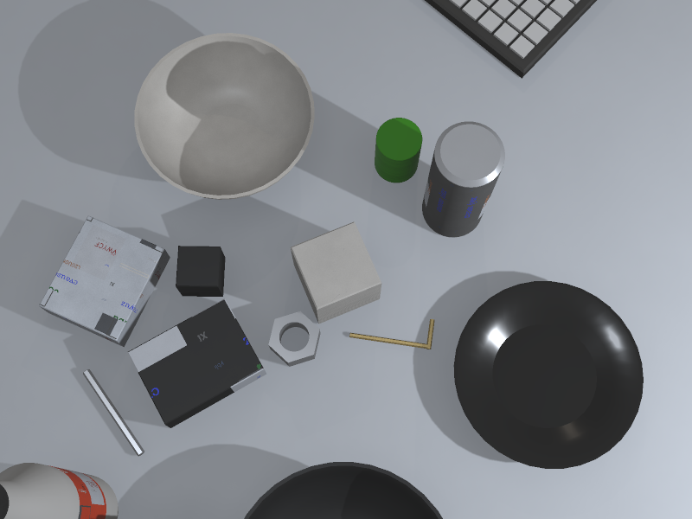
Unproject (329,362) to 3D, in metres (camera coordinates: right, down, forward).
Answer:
(-0.014, 0.086, 0.802)

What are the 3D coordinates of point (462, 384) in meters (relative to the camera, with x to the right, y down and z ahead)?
(0.095, 0.102, 0.778)

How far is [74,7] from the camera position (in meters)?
0.895

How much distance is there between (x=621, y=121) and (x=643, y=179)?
0.190 feet

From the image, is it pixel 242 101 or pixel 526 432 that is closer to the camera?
pixel 526 432

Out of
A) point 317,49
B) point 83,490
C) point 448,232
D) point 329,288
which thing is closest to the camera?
point 83,490

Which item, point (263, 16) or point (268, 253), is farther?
point (263, 16)

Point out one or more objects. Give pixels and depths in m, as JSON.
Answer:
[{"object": "block", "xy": [336, 272], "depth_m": 0.765}, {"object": "bowl", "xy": [224, 116], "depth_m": 0.860}]

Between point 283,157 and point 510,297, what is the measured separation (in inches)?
9.09

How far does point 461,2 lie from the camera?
87.7cm

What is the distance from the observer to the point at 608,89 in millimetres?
871

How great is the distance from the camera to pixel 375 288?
77.3cm

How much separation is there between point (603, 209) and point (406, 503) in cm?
31.0

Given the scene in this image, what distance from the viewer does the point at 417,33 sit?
0.887 m

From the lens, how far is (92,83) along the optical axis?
0.874 meters

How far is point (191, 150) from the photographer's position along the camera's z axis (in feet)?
2.789

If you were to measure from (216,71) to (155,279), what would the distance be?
0.197 metres

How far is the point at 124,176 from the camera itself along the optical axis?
849 mm
